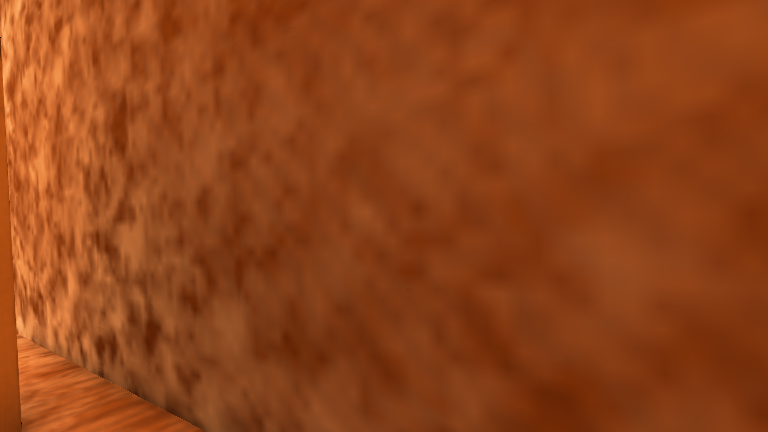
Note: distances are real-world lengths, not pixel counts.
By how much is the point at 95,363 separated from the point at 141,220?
0.184 metres

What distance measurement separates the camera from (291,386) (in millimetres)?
208

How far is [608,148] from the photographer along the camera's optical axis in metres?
0.119

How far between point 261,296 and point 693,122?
211 mm

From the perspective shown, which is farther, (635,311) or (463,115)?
(463,115)

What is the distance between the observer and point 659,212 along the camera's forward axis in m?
0.112

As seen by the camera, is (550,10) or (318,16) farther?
(318,16)

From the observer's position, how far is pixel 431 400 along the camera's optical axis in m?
0.158

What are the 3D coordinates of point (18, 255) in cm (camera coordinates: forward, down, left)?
(52.7, 5.6, 51.9)

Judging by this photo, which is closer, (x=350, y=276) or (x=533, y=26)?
(x=533, y=26)

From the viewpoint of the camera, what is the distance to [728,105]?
0.336 feet

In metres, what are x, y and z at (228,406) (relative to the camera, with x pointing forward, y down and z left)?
(0.243, 0.125, 0.102)

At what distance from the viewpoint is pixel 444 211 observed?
0.152m

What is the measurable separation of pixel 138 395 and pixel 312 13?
0.338 m

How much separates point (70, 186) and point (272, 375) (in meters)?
0.350

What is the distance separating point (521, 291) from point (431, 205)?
0.158 feet

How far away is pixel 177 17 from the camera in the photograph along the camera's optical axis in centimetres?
26.4

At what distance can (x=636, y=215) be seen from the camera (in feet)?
0.377

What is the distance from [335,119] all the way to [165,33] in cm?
18.7

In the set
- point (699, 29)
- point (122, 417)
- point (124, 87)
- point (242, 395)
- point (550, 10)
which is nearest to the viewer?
point (699, 29)

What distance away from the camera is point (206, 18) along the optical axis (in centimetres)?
24.4

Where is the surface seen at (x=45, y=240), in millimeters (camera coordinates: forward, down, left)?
(454, 30, 414)

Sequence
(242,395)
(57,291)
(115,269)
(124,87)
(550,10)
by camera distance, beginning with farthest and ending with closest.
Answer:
(57,291), (115,269), (124,87), (242,395), (550,10)
